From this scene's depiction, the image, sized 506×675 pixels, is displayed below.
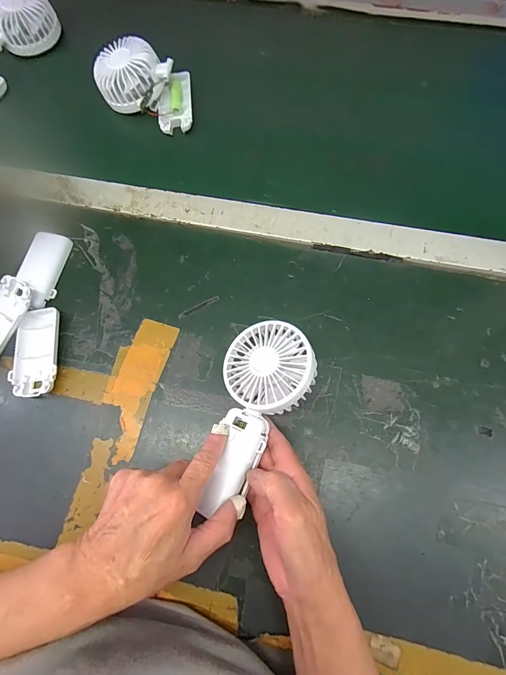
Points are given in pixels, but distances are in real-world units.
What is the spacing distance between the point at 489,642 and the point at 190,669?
25.7 centimetres

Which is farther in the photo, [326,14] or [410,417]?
[326,14]

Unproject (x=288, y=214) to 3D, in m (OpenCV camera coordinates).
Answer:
(0.043, -0.148, 0.414)

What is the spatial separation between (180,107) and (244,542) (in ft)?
1.748

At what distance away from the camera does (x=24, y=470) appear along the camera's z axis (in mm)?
348

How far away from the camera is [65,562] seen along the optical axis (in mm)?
236

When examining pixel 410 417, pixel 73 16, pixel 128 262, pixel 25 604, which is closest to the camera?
pixel 25 604

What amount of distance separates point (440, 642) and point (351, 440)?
17.8 cm

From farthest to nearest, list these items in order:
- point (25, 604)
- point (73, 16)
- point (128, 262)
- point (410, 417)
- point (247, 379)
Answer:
point (73, 16) > point (128, 262) > point (410, 417) > point (247, 379) > point (25, 604)

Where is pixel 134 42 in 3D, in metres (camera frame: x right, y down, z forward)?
(-0.151, -0.375, 0.438)

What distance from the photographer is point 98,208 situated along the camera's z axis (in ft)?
1.403

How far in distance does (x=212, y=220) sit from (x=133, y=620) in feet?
1.297

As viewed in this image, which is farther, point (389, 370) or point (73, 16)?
point (73, 16)

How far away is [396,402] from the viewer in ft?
1.183

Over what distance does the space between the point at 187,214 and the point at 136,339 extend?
16.7 cm

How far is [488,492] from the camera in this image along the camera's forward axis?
33.5cm

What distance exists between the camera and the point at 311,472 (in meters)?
0.342

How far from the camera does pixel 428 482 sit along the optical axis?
33.8cm

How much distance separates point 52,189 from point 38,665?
1.504 feet

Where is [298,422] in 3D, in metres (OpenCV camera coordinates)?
(0.048, 0.089, 0.358)

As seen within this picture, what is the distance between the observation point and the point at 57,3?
48.8 cm

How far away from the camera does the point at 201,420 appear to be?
0.361 m

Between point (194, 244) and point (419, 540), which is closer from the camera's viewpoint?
point (419, 540)
